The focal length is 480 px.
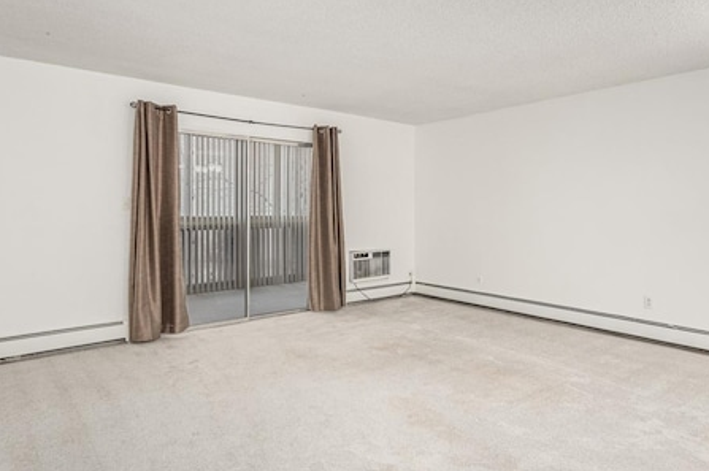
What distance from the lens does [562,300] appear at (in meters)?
5.24

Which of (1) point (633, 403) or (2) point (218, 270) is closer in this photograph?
(1) point (633, 403)

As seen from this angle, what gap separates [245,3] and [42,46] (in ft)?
6.45

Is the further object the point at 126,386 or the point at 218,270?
the point at 218,270

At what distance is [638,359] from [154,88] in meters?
5.12

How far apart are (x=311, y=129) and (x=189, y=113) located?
1500 millimetres

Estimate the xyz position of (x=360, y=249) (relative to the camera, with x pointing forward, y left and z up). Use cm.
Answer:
(656, -10, -18)

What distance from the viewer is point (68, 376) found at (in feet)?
12.4

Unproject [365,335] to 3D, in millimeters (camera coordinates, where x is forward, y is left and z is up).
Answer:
(4856, -125, -982)

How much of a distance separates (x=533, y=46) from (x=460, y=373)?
8.43 feet

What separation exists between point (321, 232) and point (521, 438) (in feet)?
12.2

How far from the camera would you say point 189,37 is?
3.48m

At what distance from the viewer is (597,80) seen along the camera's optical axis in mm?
4415

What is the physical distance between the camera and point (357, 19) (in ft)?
10.1

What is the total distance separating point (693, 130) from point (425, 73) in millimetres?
2480

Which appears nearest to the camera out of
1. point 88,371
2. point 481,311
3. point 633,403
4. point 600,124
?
point 633,403

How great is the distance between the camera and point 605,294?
15.9ft

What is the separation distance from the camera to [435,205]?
6795 millimetres

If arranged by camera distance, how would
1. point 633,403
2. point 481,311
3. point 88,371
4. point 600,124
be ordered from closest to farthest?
point 633,403
point 88,371
point 600,124
point 481,311

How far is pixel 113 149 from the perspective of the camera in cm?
465

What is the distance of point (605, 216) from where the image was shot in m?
4.83

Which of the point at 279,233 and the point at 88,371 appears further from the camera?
the point at 279,233

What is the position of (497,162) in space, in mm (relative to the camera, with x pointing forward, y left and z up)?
(5875, -1804, 925)
